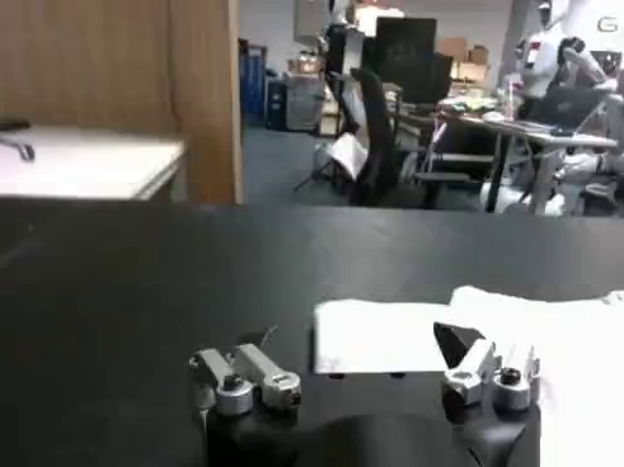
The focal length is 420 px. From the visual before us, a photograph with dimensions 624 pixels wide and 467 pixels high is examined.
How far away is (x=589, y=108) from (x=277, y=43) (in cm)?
569.6

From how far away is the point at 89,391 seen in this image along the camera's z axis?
26.6cm

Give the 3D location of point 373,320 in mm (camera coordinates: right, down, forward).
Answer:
(48, 67, 322)

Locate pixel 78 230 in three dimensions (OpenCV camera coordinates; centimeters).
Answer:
(-26.2, -0.4, 48.9)

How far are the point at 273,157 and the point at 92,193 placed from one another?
407.2 cm

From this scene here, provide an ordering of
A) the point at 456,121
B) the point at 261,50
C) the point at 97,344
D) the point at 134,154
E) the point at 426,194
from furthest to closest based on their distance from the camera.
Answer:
the point at 261,50 → the point at 456,121 → the point at 426,194 → the point at 134,154 → the point at 97,344

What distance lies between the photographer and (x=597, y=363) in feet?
0.84

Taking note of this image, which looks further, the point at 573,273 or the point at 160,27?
the point at 160,27

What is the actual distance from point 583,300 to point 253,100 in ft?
22.02

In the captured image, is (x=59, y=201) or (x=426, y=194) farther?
(x=426, y=194)

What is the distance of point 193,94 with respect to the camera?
1.16m

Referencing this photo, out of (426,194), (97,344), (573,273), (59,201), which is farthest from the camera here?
(426,194)

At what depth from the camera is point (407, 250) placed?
1.580 feet

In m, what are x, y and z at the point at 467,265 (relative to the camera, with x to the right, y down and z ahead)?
(0.171, 0.036, 0.451)

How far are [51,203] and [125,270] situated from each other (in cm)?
23.1

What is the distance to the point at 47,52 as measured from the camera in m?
1.21

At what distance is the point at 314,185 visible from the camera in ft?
12.36

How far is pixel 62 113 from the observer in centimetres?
127.1

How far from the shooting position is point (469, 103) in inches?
88.96

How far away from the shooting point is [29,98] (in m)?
1.23

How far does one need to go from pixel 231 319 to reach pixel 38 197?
15.73 inches

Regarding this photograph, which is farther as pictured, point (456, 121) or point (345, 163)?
point (345, 163)

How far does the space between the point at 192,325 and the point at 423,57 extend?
2263mm
